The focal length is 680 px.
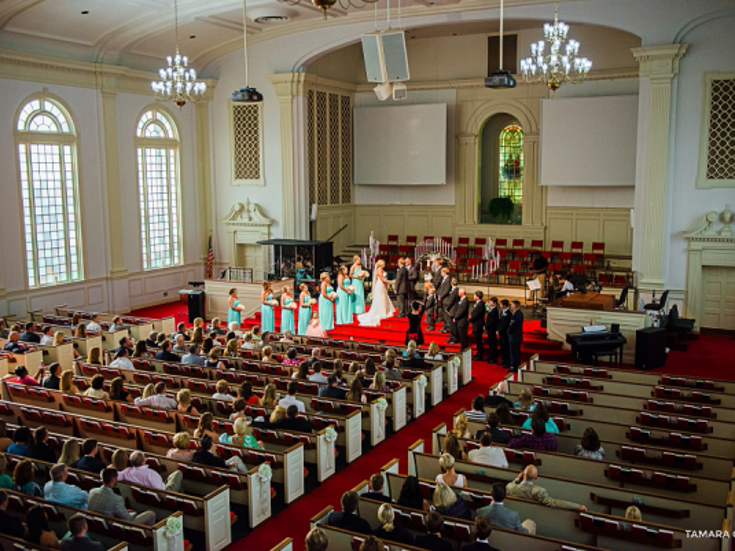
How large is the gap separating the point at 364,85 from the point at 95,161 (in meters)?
9.44

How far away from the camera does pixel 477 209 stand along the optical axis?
22.1 meters

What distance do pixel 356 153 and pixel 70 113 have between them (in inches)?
361

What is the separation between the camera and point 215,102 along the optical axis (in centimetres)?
2118

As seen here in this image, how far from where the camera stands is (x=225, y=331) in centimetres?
1337

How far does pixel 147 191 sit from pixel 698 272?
14.8 m

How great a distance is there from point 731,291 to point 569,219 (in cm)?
585

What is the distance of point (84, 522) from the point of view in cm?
531

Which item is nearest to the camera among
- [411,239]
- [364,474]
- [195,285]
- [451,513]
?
[451,513]

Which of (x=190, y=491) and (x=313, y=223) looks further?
(x=313, y=223)

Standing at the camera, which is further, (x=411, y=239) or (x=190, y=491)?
(x=411, y=239)

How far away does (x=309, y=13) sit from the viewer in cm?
1784

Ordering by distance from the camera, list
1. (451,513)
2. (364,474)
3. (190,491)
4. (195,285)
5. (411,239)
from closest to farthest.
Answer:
(451,513), (190,491), (364,474), (195,285), (411,239)

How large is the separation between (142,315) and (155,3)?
26.1 feet

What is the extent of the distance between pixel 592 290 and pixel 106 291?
12.5 m

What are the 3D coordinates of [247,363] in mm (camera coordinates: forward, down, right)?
(10773, 1385, -1880)

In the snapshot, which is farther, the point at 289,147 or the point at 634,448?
the point at 289,147

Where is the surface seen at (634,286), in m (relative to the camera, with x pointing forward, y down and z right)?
(15.85, 0.26, 6.26)

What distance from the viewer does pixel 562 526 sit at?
5841mm

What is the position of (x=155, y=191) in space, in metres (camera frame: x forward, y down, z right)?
(20.06, -2.45, -6.18)

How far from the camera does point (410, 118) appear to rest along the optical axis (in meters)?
22.0

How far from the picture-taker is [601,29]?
1949cm

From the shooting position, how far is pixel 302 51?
1952 cm
